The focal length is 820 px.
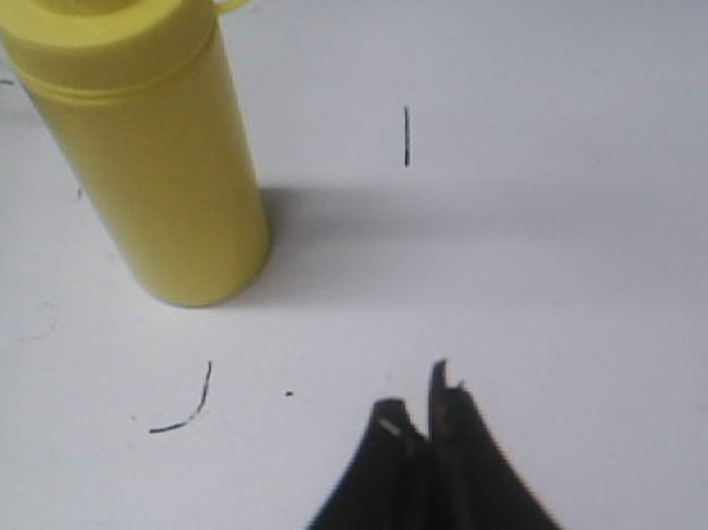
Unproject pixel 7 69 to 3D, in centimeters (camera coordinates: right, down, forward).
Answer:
(-18.1, -10.3, 44.5)

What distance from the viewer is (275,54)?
0.45 metres

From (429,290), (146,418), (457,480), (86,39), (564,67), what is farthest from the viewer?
(564,67)

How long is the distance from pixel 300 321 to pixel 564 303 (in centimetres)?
12.0

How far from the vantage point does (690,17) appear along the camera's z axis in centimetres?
45.6

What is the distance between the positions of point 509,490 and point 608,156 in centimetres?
35.2

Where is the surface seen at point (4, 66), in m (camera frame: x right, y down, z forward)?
(-0.183, -0.105, 0.446)

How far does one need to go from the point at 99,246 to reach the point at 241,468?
0.13 metres

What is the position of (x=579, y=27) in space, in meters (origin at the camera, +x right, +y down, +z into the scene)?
(0.127, -0.134, 0.455)

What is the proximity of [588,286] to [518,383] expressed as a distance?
0.196ft

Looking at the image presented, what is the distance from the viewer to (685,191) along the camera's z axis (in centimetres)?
39.9

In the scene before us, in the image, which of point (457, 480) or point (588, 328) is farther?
point (588, 328)

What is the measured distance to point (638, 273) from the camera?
1.238 feet

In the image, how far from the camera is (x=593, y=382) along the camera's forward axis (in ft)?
1.16

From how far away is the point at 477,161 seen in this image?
41.2 centimetres

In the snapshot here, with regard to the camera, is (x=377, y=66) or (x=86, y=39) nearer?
(x=86, y=39)

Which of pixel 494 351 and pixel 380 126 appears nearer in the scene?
pixel 494 351

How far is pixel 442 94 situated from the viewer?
0.43m

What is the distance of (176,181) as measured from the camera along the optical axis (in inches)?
11.17

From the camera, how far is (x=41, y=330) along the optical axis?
0.37m

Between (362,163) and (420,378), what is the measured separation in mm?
118

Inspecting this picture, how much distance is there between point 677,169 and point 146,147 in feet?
0.88

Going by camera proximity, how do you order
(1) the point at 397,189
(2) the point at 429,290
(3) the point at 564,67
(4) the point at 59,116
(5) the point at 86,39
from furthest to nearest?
(3) the point at 564,67 > (1) the point at 397,189 > (2) the point at 429,290 > (4) the point at 59,116 > (5) the point at 86,39
